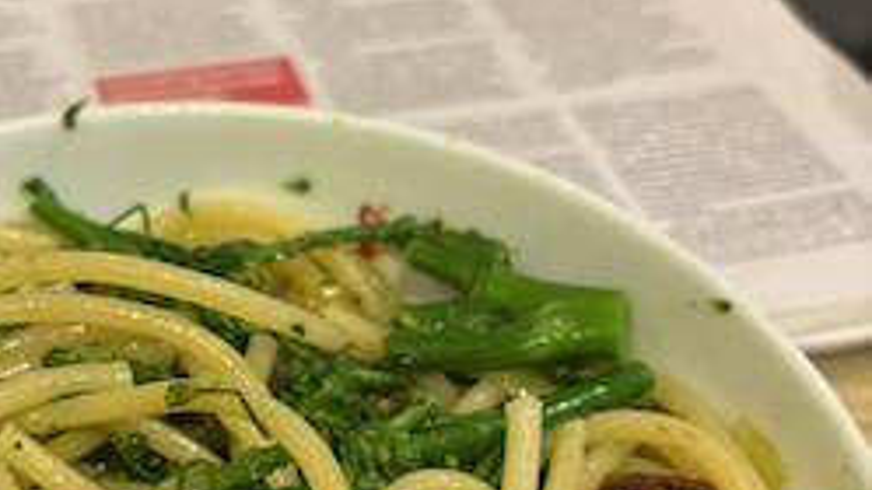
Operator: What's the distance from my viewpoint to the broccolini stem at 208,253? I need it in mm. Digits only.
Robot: 272
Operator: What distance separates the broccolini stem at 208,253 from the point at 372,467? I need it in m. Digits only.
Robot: 0.055
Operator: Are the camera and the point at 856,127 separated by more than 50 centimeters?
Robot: No
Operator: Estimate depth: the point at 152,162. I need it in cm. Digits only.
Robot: 28.2
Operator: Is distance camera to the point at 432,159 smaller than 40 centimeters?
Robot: Yes
